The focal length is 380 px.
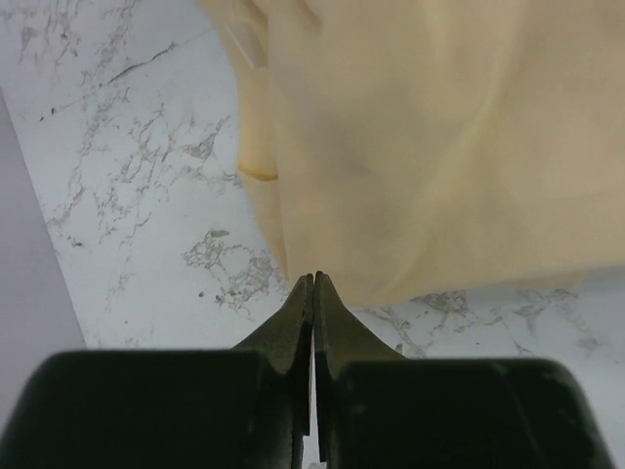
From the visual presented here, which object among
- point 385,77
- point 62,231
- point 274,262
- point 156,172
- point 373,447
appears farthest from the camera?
point 62,231

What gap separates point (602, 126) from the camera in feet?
0.470

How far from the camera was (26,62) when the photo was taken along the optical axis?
361 millimetres

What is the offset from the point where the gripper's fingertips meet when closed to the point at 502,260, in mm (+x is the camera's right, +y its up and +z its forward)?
(78, 9, 8)

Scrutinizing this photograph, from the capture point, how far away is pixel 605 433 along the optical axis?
18.8 centimetres

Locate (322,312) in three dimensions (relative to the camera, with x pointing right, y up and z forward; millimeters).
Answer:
(1, -21, 104)

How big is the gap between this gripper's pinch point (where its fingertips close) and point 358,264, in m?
0.040

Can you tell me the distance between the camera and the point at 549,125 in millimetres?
149

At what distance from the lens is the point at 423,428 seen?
0.030m

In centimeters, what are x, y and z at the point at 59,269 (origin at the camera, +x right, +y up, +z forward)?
(-29.8, -3.8, 43.6)

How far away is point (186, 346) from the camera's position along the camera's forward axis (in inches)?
13.75

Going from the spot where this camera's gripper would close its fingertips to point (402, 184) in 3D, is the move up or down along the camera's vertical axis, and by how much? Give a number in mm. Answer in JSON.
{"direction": "up", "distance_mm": 41}

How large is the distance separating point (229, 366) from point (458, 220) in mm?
149

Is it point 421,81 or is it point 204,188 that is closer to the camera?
point 421,81

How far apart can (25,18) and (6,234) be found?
21.2 cm

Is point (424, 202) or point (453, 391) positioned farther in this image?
point (424, 202)

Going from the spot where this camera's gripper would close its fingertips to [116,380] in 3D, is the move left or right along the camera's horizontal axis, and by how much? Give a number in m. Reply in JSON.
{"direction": "left", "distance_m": 0.016}

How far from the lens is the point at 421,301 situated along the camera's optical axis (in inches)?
8.69

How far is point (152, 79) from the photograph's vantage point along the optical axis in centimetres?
28.4

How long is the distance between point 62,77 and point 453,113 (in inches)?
13.88

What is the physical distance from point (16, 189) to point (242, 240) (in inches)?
11.90

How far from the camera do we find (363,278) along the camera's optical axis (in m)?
0.186

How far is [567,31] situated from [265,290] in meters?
0.225

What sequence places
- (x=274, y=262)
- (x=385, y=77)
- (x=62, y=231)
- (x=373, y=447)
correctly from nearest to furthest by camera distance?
(x=373, y=447)
(x=385, y=77)
(x=274, y=262)
(x=62, y=231)

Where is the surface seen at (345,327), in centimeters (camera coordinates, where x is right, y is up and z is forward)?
(0.7, -2.2, 9.3)

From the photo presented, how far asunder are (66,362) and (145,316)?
1.219 feet
